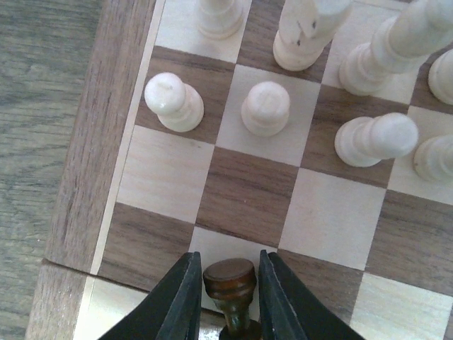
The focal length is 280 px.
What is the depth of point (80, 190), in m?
0.103
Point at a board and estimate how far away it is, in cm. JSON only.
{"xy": [221, 191], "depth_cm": 9.9}
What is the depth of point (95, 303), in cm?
10.3
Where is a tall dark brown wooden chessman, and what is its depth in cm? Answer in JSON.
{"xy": [230, 279], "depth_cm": 8.7}
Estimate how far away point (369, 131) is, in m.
0.074
